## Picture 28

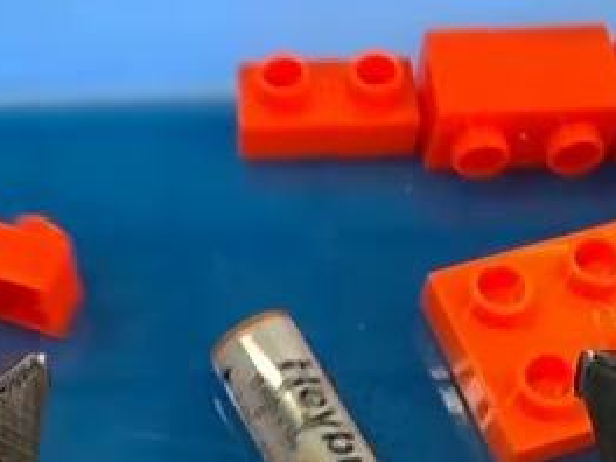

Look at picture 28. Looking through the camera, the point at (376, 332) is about 0.15 m away.
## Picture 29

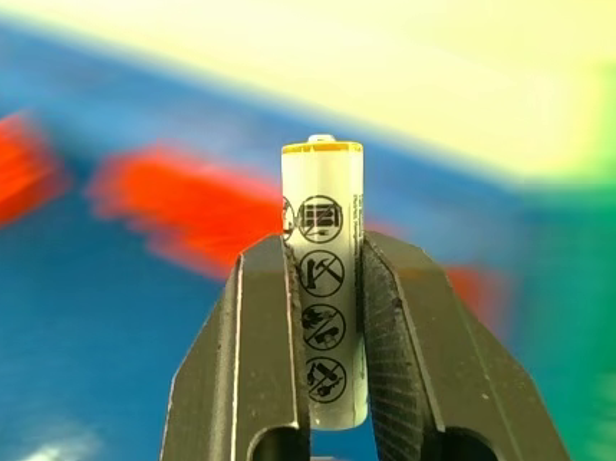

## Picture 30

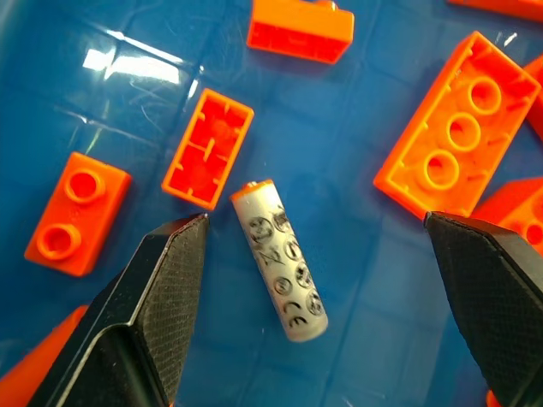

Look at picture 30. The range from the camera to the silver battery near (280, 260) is 0.10 m.
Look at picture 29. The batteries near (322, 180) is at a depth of 0.09 m.
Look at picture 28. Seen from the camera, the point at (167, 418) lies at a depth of 0.14 m.
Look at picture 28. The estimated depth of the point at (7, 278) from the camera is 0.14 m.
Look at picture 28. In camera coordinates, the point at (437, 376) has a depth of 0.15 m.
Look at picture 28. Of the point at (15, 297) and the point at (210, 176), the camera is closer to the point at (15, 297).
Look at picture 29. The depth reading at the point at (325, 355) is 0.10 m.
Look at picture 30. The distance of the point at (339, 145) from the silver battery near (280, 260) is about 0.05 m.
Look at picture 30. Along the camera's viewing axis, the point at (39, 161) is 0.10 m out.
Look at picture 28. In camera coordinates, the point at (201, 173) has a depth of 0.17 m.
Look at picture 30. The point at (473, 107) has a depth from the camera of 0.12 m.
